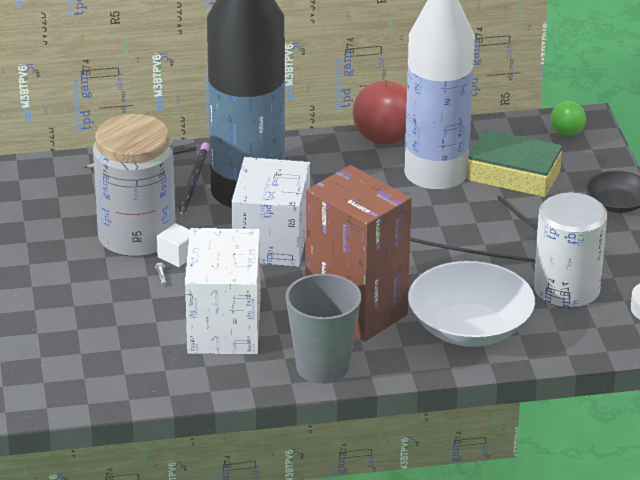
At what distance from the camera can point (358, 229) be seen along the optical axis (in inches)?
100.87

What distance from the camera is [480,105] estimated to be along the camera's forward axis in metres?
3.42

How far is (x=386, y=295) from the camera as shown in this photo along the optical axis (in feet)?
8.63

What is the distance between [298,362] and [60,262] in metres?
0.34

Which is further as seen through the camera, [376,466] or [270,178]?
[376,466]

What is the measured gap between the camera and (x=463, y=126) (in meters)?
2.84

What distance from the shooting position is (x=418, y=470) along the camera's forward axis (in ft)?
12.44

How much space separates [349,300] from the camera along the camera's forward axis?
101.39 inches

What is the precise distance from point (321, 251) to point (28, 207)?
41.0 cm

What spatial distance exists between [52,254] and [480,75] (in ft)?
2.81

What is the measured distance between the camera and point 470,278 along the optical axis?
2.69 m

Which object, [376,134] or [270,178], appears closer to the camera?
[270,178]

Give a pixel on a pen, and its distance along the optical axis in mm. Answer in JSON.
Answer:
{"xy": [193, 177], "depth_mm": 2881}

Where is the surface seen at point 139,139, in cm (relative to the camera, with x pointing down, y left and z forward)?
(-11.2, 20.1, 270.3)

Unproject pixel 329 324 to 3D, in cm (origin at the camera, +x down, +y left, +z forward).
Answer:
(8.8, -1.0, 252.2)

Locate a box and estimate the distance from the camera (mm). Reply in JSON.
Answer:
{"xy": [273, 207], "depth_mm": 2708}

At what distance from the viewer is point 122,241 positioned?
274.8cm

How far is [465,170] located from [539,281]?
247 millimetres

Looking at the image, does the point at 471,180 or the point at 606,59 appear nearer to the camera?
the point at 471,180
